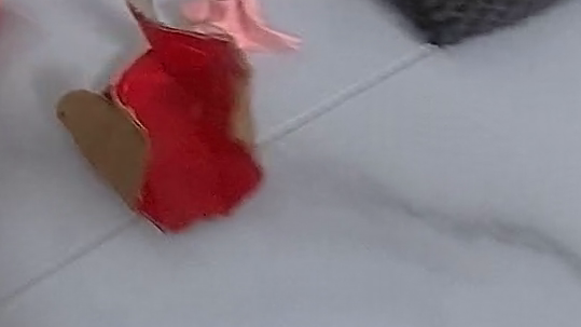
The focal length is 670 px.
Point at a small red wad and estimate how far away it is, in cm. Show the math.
Location: (166, 135)
Edges: (123, 200), (225, 36)
Apparent span = √((225 − 123)² + (200 − 36)²) = 193 px
True span ≈ 7.2 cm
Depth = focal length × true span / apparent span = 670 × 7.2 / 193 = 25.0 cm
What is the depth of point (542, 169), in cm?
24.3
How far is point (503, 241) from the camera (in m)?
0.232
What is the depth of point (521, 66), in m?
0.268
